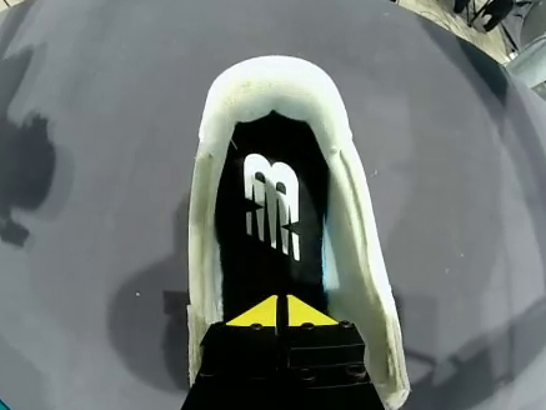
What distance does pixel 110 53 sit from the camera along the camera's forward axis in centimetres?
19.5

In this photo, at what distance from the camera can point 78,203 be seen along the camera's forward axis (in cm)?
17.5

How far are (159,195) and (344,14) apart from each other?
0.249 m

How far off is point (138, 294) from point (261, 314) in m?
0.129

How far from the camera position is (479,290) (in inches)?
7.25

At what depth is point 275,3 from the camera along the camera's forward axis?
0.695 feet

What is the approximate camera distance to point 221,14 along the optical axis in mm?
206

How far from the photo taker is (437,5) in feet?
4.002

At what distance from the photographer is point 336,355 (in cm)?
6.4

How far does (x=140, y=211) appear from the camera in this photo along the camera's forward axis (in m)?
0.178

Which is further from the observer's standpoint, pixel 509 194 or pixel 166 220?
pixel 509 194

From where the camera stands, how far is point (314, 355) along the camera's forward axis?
65 mm

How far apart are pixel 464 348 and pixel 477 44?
2.090m

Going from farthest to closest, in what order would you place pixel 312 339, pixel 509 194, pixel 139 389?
1. pixel 509 194
2. pixel 139 389
3. pixel 312 339

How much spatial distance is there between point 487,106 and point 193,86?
0.314 m

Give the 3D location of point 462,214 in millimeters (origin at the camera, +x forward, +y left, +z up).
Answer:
(193, -170, -10)

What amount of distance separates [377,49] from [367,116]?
8.4 cm

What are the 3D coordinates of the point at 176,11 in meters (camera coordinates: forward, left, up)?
(0.205, 0.102, 0.196)

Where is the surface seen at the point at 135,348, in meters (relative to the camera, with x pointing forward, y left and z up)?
(0.163, 0.107, -0.111)

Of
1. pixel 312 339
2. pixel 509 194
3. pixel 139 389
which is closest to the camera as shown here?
pixel 312 339

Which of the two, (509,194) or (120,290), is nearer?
(120,290)

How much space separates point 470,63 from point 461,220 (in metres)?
0.205
